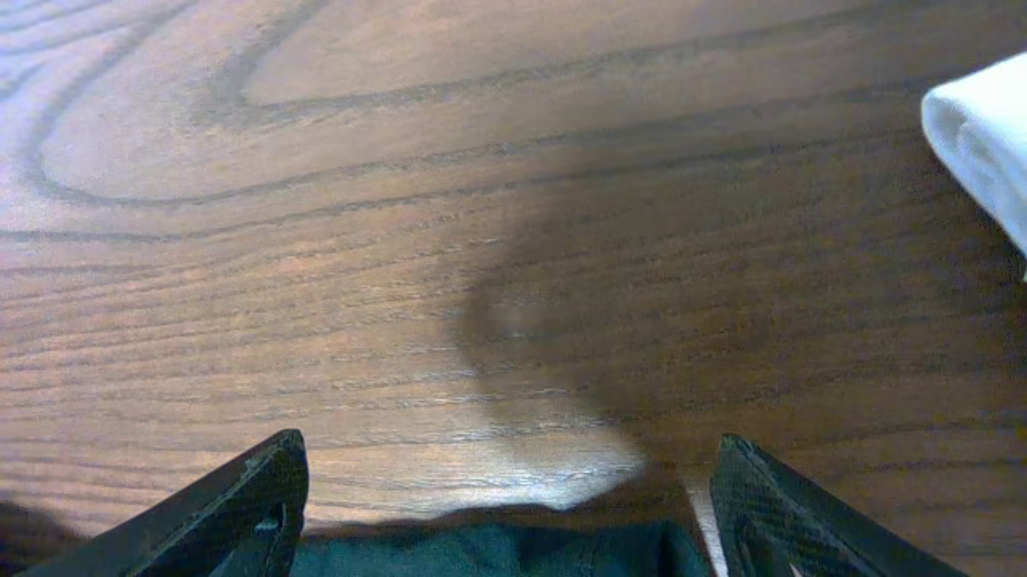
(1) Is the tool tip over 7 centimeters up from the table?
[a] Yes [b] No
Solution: [b]
